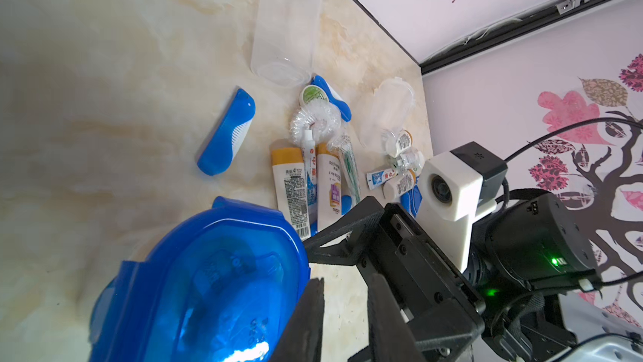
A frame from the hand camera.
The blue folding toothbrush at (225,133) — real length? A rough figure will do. about 95 mm
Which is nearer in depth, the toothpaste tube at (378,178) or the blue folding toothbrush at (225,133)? the blue folding toothbrush
